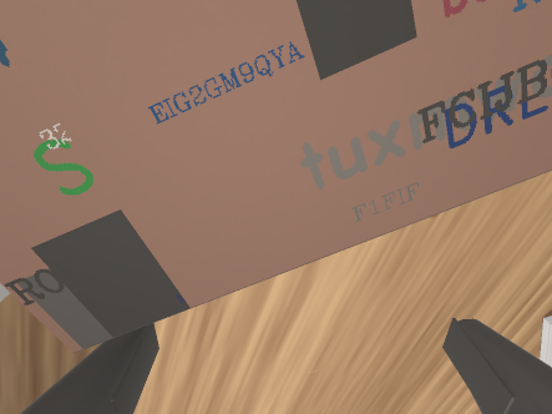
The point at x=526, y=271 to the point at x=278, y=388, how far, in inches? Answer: 5.1 inches
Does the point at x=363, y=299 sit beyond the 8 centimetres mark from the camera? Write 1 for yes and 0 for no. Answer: 1
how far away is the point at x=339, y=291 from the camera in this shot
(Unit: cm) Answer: 13.0 centimetres
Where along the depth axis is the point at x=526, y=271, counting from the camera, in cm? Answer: 13.4 centimetres
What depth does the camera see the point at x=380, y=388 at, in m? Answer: 0.159 metres
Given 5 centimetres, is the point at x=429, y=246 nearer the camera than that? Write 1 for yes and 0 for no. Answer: 0
